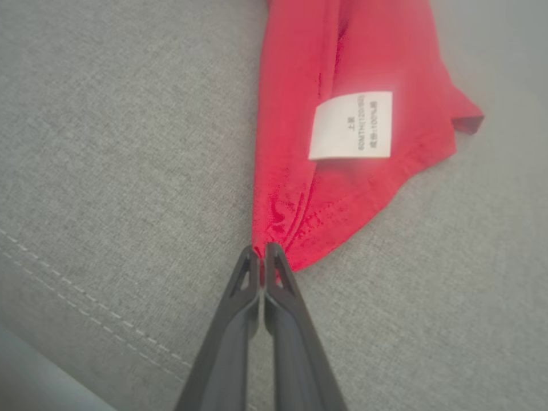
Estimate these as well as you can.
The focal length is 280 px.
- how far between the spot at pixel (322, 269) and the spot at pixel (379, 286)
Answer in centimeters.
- Roughly 2.6 cm.
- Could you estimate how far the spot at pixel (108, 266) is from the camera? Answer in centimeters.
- Roughly 10.4 cm.
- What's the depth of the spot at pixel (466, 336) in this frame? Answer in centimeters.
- Roughly 12.3 cm.
